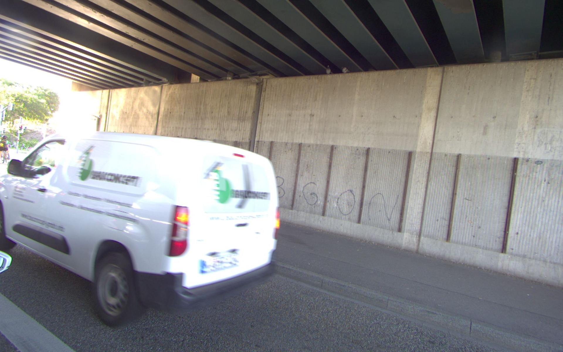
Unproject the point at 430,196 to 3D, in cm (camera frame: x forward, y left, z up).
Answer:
(705, -358, -29)

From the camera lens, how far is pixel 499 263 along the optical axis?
628cm

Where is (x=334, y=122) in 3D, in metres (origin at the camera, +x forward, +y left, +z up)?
(8.45, -1.52, 1.72)

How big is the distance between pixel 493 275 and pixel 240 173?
6.04 m

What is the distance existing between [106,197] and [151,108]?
1151 centimetres

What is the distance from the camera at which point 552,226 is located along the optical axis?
589cm

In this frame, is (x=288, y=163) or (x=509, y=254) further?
(x=288, y=163)

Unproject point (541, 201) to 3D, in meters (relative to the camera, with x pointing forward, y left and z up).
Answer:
(5.99, -5.35, -0.35)

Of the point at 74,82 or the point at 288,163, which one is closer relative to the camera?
the point at 288,163

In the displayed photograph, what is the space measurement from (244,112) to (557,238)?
29.2ft

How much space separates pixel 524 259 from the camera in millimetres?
6071

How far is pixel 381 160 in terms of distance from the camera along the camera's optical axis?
7.69 m

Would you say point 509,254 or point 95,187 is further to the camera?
point 509,254

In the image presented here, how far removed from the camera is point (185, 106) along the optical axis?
1183 cm

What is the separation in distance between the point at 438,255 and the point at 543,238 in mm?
1978

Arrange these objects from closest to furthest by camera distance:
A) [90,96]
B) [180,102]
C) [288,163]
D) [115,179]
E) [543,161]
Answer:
[115,179]
[543,161]
[288,163]
[180,102]
[90,96]

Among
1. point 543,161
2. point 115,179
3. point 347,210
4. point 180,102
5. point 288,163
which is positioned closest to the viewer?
point 115,179

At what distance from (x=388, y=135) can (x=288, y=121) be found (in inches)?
123

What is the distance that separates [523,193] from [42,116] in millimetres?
75784

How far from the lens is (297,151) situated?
9015 mm

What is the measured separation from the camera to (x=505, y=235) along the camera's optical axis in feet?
20.5

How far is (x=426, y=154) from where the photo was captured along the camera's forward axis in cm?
717

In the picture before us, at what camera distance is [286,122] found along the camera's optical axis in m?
9.27
